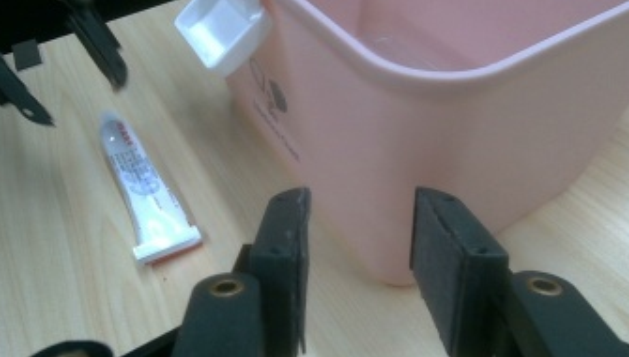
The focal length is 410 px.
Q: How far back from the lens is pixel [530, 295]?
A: 64 mm
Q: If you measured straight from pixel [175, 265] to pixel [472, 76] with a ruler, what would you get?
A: 180 mm
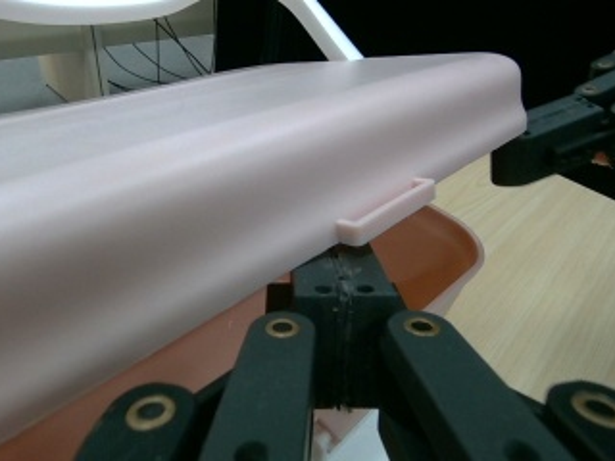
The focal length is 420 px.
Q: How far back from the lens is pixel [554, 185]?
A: 519 mm
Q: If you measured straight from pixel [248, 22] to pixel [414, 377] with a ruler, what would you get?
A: 1536 mm
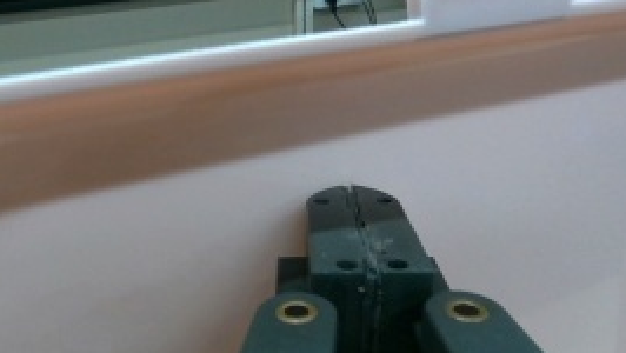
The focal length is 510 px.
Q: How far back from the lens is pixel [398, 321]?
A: 82 mm
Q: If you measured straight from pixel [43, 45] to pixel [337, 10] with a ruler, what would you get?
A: 780 mm
